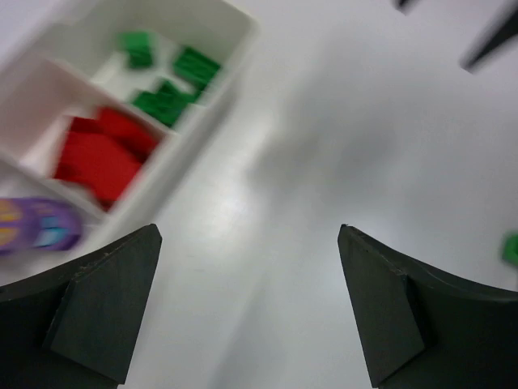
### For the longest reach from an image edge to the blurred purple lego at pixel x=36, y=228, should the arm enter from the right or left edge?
right

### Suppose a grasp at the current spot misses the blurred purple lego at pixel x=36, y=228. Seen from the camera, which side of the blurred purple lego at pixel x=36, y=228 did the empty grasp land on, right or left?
right

